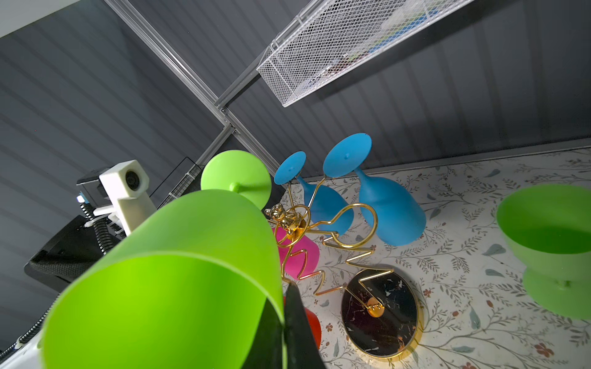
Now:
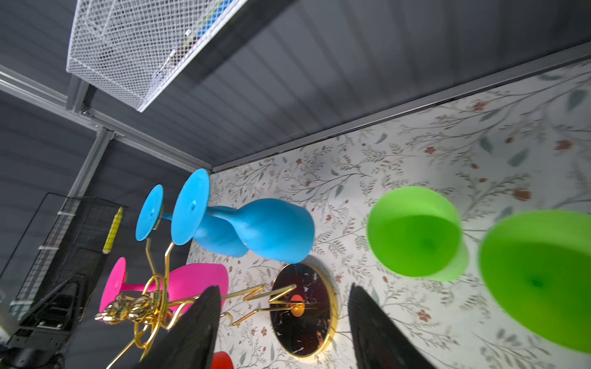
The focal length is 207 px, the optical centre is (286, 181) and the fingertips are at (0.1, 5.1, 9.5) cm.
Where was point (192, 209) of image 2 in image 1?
[345, 158]
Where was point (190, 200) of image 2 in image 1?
[344, 153]
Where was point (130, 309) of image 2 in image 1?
[285, 216]
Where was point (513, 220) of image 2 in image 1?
out of view
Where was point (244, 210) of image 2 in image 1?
[375, 180]
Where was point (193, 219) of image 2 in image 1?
[346, 165]
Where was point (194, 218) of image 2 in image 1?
[349, 162]
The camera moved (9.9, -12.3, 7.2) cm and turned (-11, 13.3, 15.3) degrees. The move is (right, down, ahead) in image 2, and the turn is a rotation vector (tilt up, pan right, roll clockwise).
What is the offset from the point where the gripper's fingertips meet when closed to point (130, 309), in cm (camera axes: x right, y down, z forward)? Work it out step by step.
Match in image 1: (285, 216)
Lens distortion: small
With the camera's turn undone = (285, 216) rotated by (11, -13.3, -15.3) degrees = (241, 182)
Disparity in y = 182 - 309 = -127 px
Pixels from centre = 182 - 181 = 1 px
Depth = (focal length * move down - pixels from centre * move ahead) / disparity = (207 * (-12.3) - 1 * 7.2) / (-127) = (-2546.1 - 7.2) / (-127) = -2553.3 / (-127) = 20.1 cm
Right of the camera ~ -15.1 cm
Down from the camera ~ 11.7 cm
From the fingertips = (right, down, depth) - fingertips = (-15.1, 11.7, 20.1) - (0.1, 5.1, 9.5) = (-15.2, 6.6, 10.6) cm
Would closing now pinch that exact spot? no
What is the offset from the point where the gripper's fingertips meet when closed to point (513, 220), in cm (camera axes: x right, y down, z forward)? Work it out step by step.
Match in image 1: out of view, so can't triangulate
Depth by eye ~ 16.1 cm
Right of the camera = (x - centre x) * depth / focal length = (513 - 286) * 16.1 / 207 = 17.7 cm
Down from the camera = (y - centre y) * depth / focal length = (220 - 181) * 16.1 / 207 = 3.0 cm
From the fingertips = (right, down, depth) - fingertips = (17.7, 3.0, 16.1) - (0.1, 5.1, 9.5) = (17.6, -2.1, 6.6) cm
Would closing now pinch that exact spot? no
